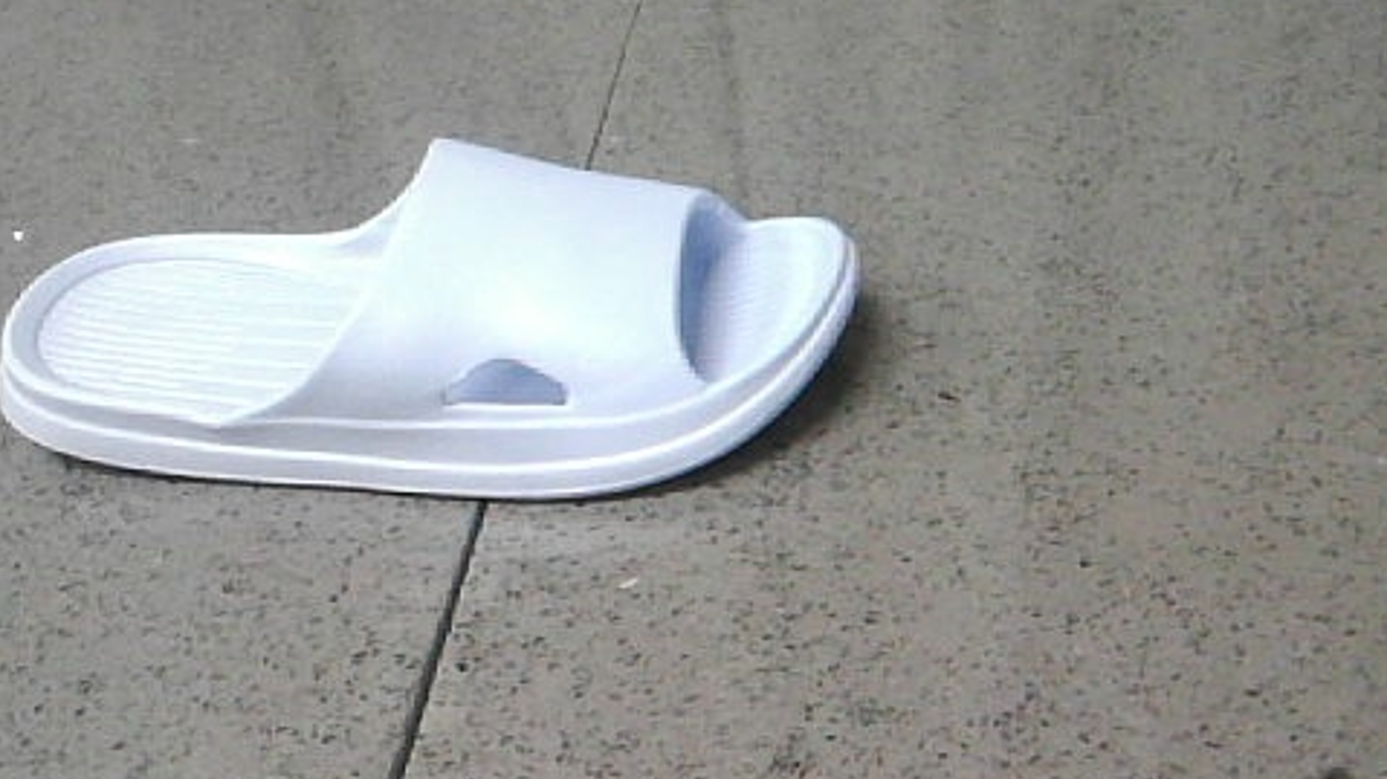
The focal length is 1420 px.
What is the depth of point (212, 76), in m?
0.576
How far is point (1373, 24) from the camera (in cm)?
55.2
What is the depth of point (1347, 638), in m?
0.325
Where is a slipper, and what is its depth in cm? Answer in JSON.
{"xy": [537, 328], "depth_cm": 36.3}
